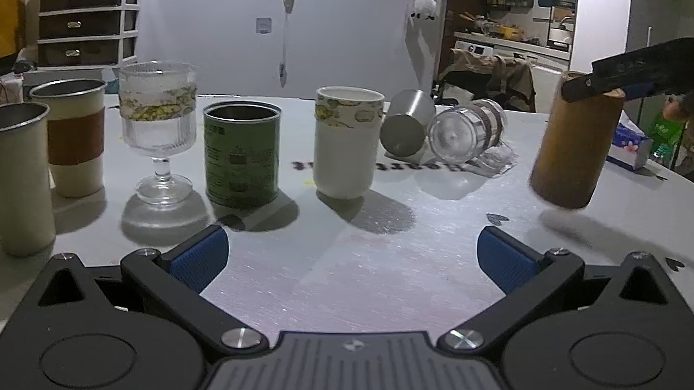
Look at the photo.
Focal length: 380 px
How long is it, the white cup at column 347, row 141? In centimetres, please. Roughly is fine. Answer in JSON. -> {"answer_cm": 11}
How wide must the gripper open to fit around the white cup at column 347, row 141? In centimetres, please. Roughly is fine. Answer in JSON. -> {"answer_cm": 6}
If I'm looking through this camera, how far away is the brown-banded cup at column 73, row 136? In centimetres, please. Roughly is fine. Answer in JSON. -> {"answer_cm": 27}
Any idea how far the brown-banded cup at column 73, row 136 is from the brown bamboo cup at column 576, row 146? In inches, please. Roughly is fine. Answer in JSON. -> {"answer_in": 18}
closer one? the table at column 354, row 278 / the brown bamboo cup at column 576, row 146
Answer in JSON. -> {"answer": "table"}
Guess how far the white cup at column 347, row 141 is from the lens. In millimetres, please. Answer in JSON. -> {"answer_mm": 340}
